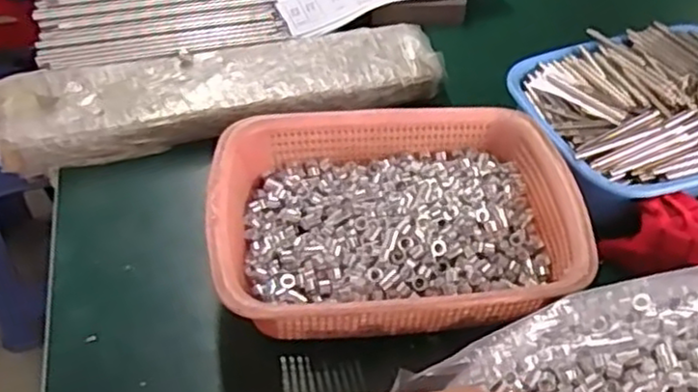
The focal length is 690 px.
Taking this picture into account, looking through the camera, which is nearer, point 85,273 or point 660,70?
point 85,273

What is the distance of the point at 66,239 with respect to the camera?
0.613 m

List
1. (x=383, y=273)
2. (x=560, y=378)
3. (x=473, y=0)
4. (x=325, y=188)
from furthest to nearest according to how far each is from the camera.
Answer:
(x=473, y=0), (x=325, y=188), (x=383, y=273), (x=560, y=378)

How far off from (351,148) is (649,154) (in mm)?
266

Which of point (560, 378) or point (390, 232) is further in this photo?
point (390, 232)

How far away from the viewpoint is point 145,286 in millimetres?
576

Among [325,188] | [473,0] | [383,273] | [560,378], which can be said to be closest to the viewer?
[560,378]

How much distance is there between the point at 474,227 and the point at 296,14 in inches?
16.34

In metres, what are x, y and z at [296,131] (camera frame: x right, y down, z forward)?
(-0.046, -0.057, 0.621)

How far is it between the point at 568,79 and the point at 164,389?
0.459 metres

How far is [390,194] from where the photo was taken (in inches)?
22.84

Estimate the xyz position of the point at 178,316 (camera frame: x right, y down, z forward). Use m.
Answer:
(-0.133, 0.095, 0.555)

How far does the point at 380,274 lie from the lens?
54.0 cm

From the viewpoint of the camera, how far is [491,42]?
0.869 m

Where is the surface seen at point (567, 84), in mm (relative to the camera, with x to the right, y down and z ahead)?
(212, -108, 659)

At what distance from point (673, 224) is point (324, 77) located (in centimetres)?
36.5

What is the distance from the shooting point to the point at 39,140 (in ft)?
2.101

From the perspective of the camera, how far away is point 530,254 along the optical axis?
0.581 meters

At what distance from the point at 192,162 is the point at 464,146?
26.7 centimetres

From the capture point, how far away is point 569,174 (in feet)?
1.921

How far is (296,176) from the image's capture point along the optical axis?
629 mm

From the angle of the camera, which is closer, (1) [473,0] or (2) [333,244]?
(2) [333,244]

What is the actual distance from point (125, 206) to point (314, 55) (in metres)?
0.252
